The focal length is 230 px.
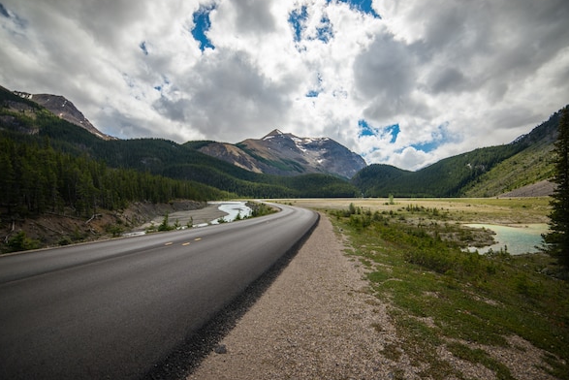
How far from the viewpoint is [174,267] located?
8.37 metres

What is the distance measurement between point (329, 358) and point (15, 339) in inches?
206

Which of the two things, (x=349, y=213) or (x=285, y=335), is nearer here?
(x=285, y=335)

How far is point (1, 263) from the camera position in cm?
825

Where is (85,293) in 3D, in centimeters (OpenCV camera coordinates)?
(-509, 265, 576)

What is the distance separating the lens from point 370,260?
37.3 ft

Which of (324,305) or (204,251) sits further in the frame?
(204,251)

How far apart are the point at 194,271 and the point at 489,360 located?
7713 millimetres

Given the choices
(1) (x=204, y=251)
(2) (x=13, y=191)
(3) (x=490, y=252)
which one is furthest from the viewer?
(2) (x=13, y=191)

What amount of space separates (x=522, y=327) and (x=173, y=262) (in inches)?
419

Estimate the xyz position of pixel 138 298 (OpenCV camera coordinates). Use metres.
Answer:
(-3.69, 2.72, 5.70)

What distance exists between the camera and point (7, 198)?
28.6 meters

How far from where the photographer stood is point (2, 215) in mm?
26636

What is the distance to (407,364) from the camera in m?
3.95

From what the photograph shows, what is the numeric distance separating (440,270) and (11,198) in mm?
46973

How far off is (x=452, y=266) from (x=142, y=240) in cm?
1722

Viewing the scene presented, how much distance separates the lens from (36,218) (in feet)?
97.3

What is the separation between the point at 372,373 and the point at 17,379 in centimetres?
487

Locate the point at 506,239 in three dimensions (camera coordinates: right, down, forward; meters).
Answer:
(25.62, 5.82, 27.55)

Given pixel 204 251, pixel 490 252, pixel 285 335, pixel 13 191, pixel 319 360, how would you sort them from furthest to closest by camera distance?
1. pixel 13 191
2. pixel 490 252
3. pixel 204 251
4. pixel 285 335
5. pixel 319 360

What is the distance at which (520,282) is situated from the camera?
9.49 metres

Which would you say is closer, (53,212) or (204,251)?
(204,251)

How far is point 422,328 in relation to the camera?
5.16 m
